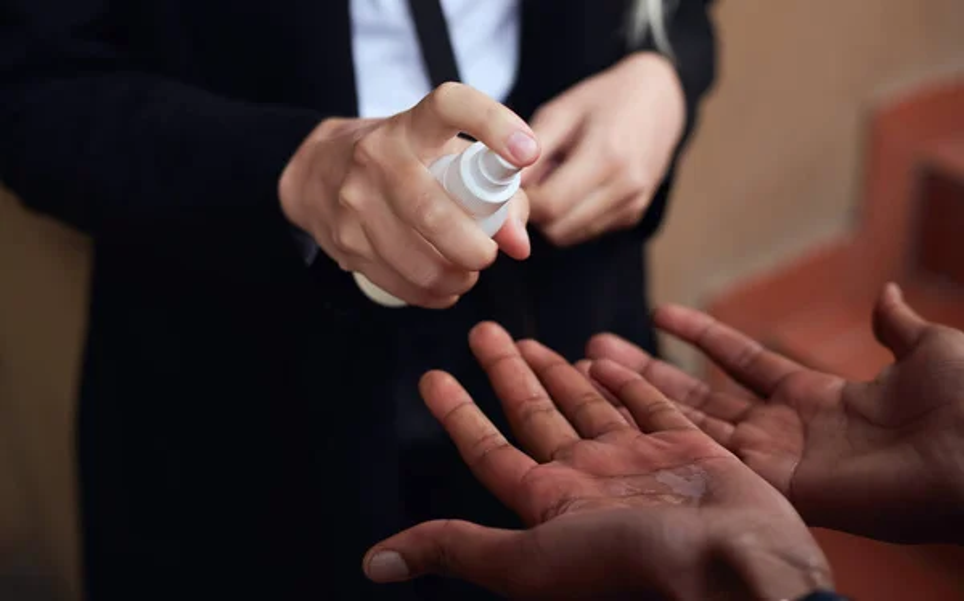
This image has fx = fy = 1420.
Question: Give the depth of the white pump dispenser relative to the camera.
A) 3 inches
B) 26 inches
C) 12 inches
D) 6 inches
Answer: B

